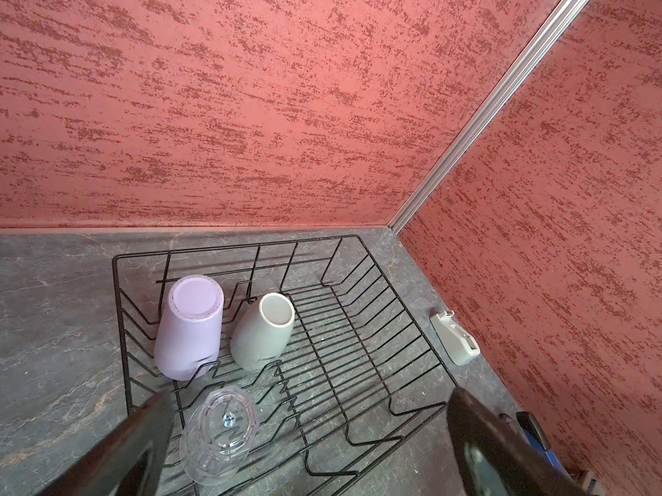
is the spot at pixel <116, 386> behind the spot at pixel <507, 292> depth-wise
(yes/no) no
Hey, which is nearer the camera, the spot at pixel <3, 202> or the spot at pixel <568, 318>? the spot at pixel <3, 202>
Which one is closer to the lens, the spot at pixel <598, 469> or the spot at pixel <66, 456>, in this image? the spot at pixel <66, 456>
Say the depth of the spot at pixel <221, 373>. 42.0 centimetres
